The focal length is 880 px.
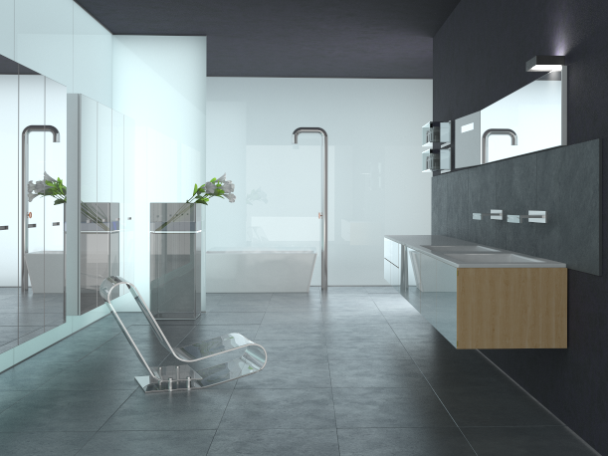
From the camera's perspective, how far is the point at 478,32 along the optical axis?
8.82m

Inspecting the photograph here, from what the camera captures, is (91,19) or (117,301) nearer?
(91,19)

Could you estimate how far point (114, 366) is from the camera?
26.7 feet

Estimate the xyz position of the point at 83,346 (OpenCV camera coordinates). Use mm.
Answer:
(-2265, 1221, 9283)

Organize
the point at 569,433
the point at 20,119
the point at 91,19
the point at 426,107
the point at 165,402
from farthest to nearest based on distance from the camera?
1. the point at 426,107
2. the point at 91,19
3. the point at 20,119
4. the point at 165,402
5. the point at 569,433

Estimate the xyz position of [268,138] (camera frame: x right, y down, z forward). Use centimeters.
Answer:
(-64, -161, 1597)

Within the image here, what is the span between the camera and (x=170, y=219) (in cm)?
1138

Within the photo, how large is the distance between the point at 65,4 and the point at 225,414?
5.55 metres

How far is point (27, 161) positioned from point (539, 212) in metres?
4.08

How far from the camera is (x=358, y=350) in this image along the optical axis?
350 inches

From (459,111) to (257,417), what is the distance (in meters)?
5.08

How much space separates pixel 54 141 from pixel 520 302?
14.7 ft

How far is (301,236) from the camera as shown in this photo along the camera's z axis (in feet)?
52.5

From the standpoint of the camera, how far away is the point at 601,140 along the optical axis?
16.5 feet

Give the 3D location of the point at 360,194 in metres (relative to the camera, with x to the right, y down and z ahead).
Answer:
(1.03, -0.61, 15.99)

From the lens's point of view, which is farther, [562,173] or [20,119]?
[20,119]

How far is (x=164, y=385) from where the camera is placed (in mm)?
7185

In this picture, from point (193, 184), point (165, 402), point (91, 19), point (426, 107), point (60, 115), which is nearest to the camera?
point (165, 402)

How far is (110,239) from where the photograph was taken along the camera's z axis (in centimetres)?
1031

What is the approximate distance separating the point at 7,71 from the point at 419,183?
1016cm

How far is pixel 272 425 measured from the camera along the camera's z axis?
5923mm

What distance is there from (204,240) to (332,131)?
4637 mm

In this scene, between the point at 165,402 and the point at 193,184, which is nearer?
the point at 165,402
